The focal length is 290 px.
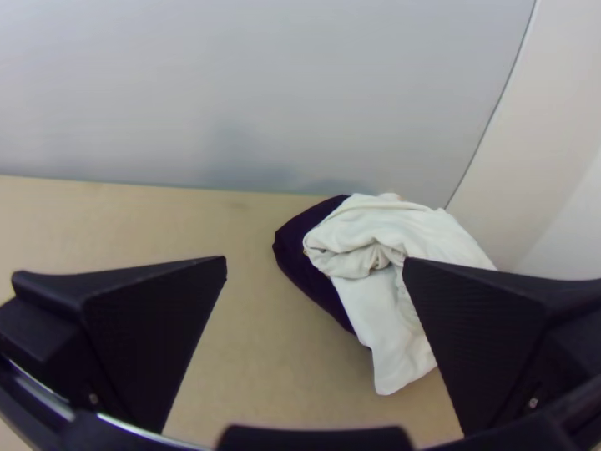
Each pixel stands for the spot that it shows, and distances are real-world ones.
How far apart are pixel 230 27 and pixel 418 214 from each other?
1.319 feet

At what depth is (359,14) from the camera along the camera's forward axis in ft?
1.248

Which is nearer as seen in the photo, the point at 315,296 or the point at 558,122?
the point at 315,296

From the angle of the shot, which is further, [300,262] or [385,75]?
[385,75]

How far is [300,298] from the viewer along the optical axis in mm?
401

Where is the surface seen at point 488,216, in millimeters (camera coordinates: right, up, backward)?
(680, 14, -881)

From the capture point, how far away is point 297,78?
17.85 inches

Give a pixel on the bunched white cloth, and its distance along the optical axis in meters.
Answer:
(437, 239), 0.298 meters

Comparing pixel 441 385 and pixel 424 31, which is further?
pixel 424 31

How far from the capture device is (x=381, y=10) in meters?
0.377

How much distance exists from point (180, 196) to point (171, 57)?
0.822 feet

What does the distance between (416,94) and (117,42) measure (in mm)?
583

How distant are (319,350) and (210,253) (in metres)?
0.213

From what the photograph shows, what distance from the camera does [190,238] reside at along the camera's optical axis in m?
0.437

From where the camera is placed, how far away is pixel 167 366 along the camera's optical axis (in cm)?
6.8

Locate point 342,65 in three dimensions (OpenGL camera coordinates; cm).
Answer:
(7.3, 28.2, -44.9)

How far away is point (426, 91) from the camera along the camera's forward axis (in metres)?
0.507

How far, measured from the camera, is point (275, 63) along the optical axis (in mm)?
428
